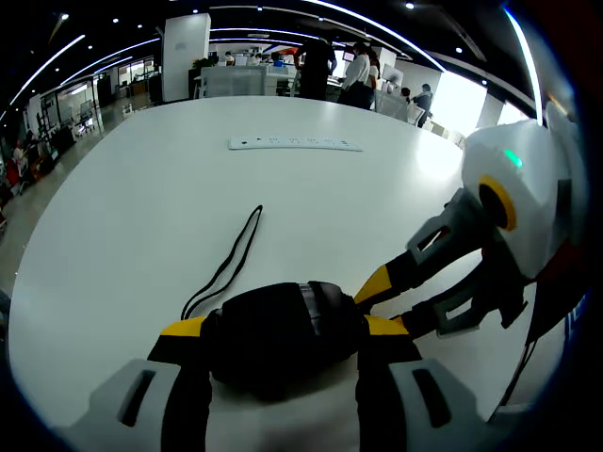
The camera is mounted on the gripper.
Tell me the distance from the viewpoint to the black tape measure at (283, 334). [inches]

3.0in

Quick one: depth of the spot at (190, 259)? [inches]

6.7in

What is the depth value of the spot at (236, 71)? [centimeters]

105.4cm

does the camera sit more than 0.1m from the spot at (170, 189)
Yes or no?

Yes

